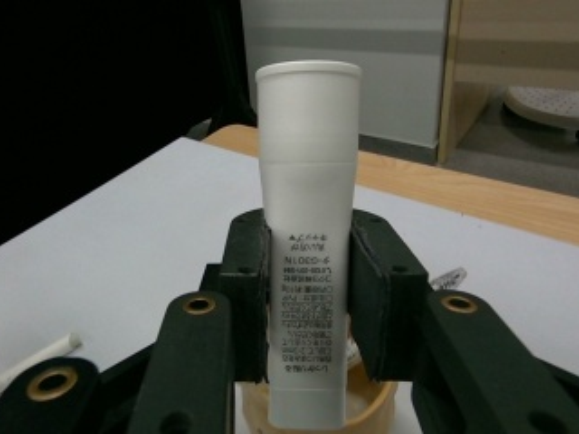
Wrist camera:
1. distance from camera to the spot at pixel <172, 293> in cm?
approx. 33.6 centimeters
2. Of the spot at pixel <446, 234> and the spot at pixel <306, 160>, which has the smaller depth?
the spot at pixel <306, 160>
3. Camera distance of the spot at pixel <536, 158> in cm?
approx. 147.0 centimeters
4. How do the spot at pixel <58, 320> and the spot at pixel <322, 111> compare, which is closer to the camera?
the spot at pixel <322, 111>
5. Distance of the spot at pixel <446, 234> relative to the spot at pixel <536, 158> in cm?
approx. 137.7 centimeters
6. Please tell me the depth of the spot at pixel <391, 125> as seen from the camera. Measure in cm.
approx. 155.2 centimeters
